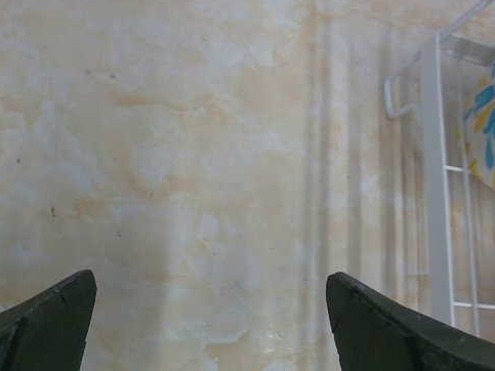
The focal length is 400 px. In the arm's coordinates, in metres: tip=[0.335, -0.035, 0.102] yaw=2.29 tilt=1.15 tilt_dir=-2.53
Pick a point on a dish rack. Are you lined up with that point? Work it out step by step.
Dish rack: pixel (461, 52)
Going straight down, the gripper lands at: (175, 303)
Error right in the image ≈ 0.180 m
Error up in the image ≈ 0.165 m
Image right, in the arm's axes = (cos(yaw), sin(yaw)) = (cos(2.29), sin(2.29)) = (-0.659, 0.752)
Image up, in the arm's axes = (-sin(yaw), cos(yaw)) = (-0.752, -0.659)
Move = error right × image right + error up × image up = 0.180 × (-0.659, 0.752) + 0.165 × (-0.752, -0.659) = (-0.243, 0.027) m
New position = tip + move = (0.335, -0.035) + (-0.243, 0.027) = (0.092, -0.008) m
Distance to move = √((-0.243)² + 0.027²) = 0.244 m
Lined up (within 0.02 m)? 0.244 ≥ 0.02, so no
